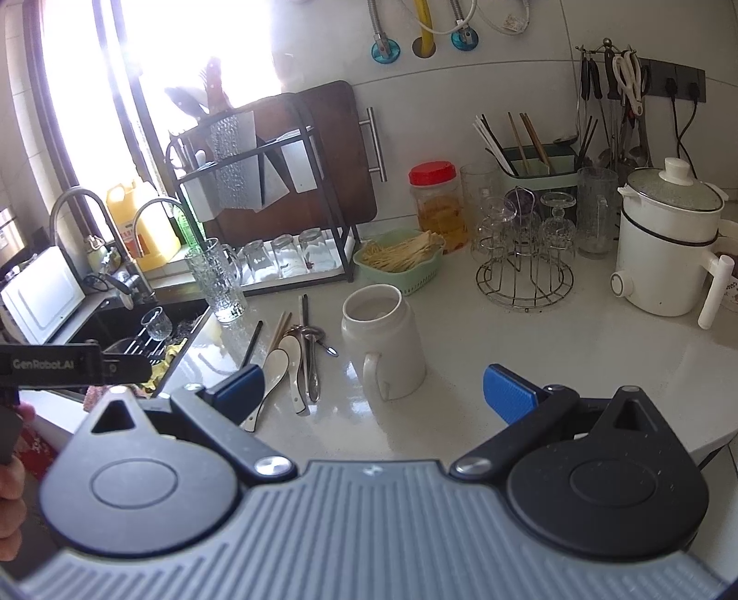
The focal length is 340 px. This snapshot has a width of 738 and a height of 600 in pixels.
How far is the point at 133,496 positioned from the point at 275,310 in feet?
2.014

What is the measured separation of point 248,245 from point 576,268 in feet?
2.150

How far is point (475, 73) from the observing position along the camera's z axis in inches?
21.51

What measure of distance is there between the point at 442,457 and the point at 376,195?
54.2cm

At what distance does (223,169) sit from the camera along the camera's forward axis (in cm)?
55.6

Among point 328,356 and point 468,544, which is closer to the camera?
point 468,544

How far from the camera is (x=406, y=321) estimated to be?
364mm

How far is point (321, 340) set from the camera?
1.730 feet

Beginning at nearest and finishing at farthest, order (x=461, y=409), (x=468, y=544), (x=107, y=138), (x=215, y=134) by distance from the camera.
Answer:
(x=468, y=544) → (x=461, y=409) → (x=215, y=134) → (x=107, y=138)

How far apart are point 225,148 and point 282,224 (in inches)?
8.44

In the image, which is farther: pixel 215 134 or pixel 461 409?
pixel 215 134

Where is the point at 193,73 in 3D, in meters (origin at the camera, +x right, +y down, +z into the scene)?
(-0.323, -0.377, 0.462)

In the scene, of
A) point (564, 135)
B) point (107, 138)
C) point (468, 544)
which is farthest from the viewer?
point (107, 138)

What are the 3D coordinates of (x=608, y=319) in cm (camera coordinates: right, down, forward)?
(33.7, 5.0, 40.8)

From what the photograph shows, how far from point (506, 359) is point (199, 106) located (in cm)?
64.0

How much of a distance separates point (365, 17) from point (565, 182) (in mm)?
487

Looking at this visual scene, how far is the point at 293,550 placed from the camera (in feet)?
0.116

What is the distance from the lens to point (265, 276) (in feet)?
2.406

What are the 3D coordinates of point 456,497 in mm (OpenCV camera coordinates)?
(14, 35, 47)

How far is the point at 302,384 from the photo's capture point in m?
0.451

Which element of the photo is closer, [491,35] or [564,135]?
[491,35]

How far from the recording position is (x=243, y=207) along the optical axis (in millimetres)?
600

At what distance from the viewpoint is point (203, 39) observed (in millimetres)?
550
